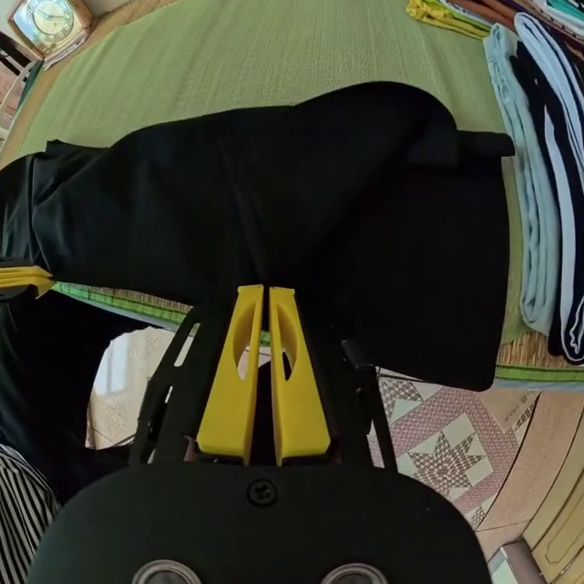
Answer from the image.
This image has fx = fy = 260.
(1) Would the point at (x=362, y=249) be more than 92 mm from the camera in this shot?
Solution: Yes.
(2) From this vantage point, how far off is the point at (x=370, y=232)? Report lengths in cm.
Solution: 22 cm.
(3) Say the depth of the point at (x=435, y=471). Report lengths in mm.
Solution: 692 mm.
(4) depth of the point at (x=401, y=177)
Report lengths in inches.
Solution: 9 in.
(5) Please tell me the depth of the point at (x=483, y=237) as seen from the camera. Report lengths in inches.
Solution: 8 in.
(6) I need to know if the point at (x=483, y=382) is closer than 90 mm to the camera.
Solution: No.
